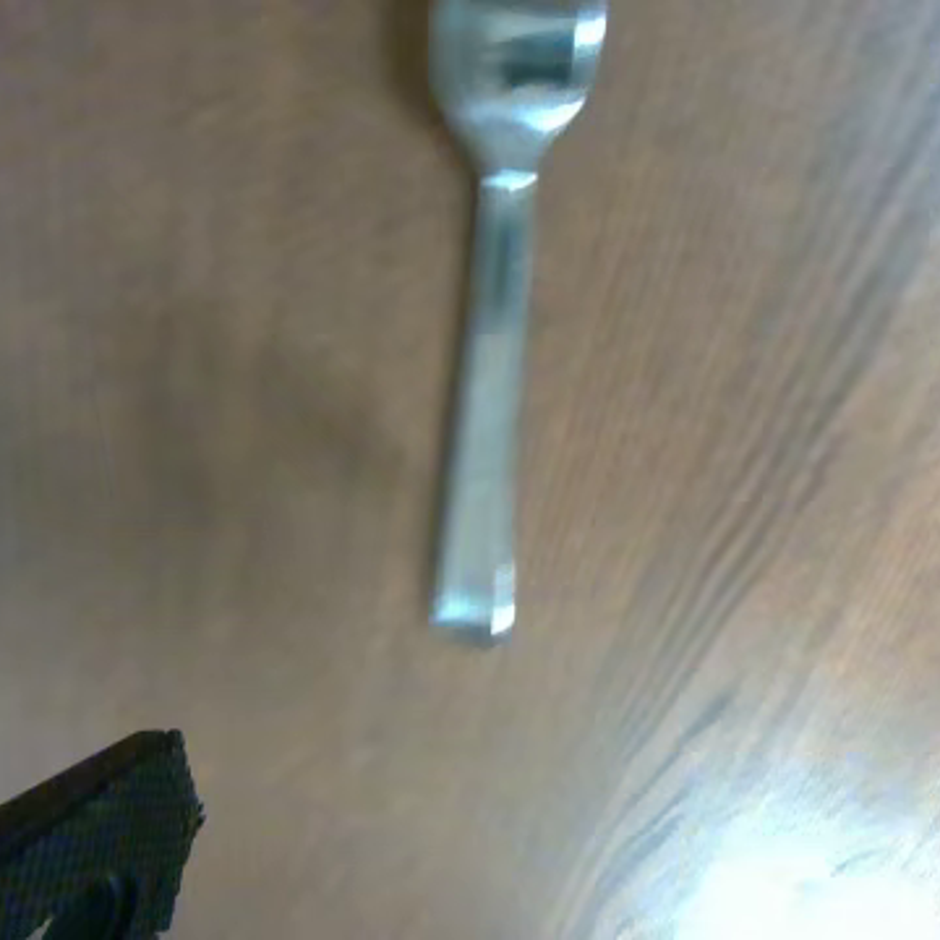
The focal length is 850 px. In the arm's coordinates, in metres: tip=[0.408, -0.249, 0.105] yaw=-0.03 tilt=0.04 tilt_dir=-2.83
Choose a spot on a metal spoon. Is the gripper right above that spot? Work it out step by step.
Metal spoon: at (518, 48)
Going straight down, the gripper lands at: (607, 415)
Gap right in the image: about -0.017 m
Gap up in the image: about 0.076 m
Image right, in the arm's axes = (cos(yaw), sin(yaw)) = (cos(-0.03), sin(-0.03)) = (1.000, -0.030)
Image up, in the arm's axes = (-sin(yaw), cos(yaw)) = (0.030, 1.000)
Move = gap right * image right + gap up * image up = -0.017 * (1.000, -0.030) + 0.076 * (0.030, 1.000) = (-0.015, 0.077) m
New position = tip + move = (0.408, -0.249) + (-0.015, 0.077) = (0.393, -0.172) m
Distance to move = sqrt((-0.015)^2 + 0.077^2) = 0.078 m
Lined up (within 0.02 m)? 0.078 >= 0.02, so no
